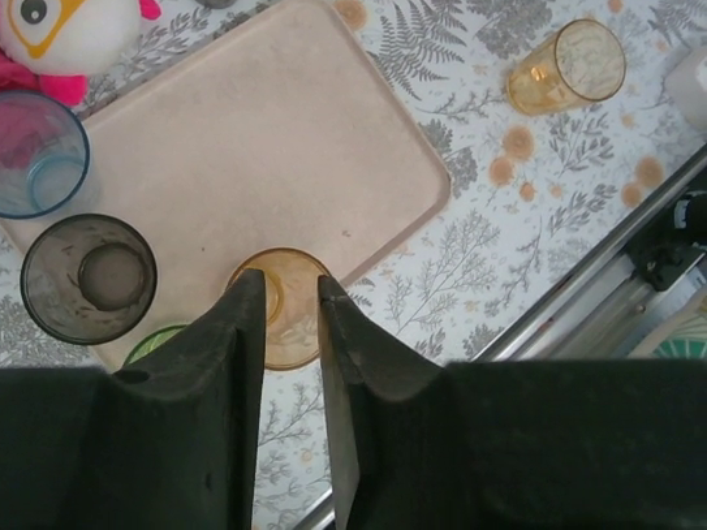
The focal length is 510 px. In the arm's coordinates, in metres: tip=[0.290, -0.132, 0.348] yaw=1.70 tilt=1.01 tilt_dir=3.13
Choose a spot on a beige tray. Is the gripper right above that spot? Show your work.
Beige tray: at (274, 139)
Spot straight below the gripper: (217, 283)
Error right in the picture: about 0.053 m
Error up in the picture: about 0.139 m
Picture right, in the arm's axes = (cos(yaw), sin(yaw)) = (cos(1.70), sin(1.70)) = (-0.129, 0.992)
Picture up, in the arm's axes = (-sin(yaw), cos(yaw)) = (-0.992, -0.129)
Move = error right * picture right + error up * picture up = 0.053 * (-0.129, 0.992) + 0.139 * (-0.992, -0.129) = (-0.145, 0.035) m
Target = tip + move = (0.290, -0.132) + (-0.145, 0.035) = (0.145, -0.097) m
Distance to move = sqrt((-0.145)^2 + 0.035^2) = 0.149 m
Lined up (within 0.02 m)? 0.149 >= 0.02, so no
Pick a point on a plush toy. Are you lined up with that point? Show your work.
Plush toy: at (65, 8)
Spot straight below the gripper: (217, 283)
Error right in the picture: about -0.127 m
Error up in the picture: about 0.212 m
Picture right, in the arm's axes = (cos(yaw), sin(yaw)) = (cos(1.70), sin(1.70)) = (-0.129, 0.992)
Picture up, in the arm's axes = (-sin(yaw), cos(yaw)) = (-0.992, -0.129)
Move = error right * picture right + error up * picture up = -0.127 * (-0.129, 0.992) + 0.212 * (-0.992, -0.129) = (-0.194, -0.153) m
Target = tip + move = (0.290, -0.132) + (-0.194, -0.153) = (0.096, -0.285) m
Distance to move = sqrt((-0.194)^2 + (-0.153)^2) = 0.247 m
Lined up (within 0.02 m)? 0.247 >= 0.02, so no
